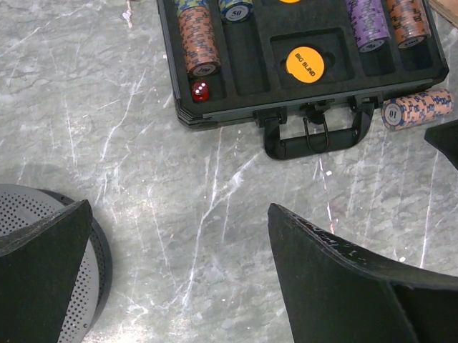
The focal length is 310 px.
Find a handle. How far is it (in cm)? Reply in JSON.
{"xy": [300, 146], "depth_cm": 38.0}
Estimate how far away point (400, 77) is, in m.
0.37
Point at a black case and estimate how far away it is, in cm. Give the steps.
Location: (257, 93)
Endpoints: (172, 79), (443, 79)
Span in the image = 443 - 172 = 271 px
True span: about 32.7 cm
Depth = focal length * true span / span in the image = 310 * 32.7 / 271 = 37.4 cm
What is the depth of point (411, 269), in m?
0.07
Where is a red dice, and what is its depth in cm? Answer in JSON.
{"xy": [201, 86], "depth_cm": 35.7}
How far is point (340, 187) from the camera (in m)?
0.40
